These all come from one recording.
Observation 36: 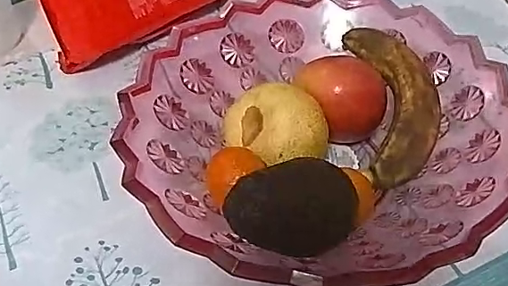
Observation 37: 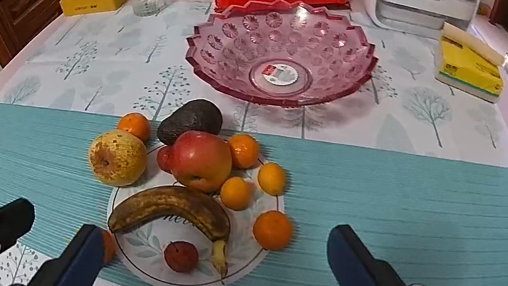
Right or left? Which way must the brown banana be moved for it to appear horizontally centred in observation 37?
right

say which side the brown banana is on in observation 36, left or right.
right

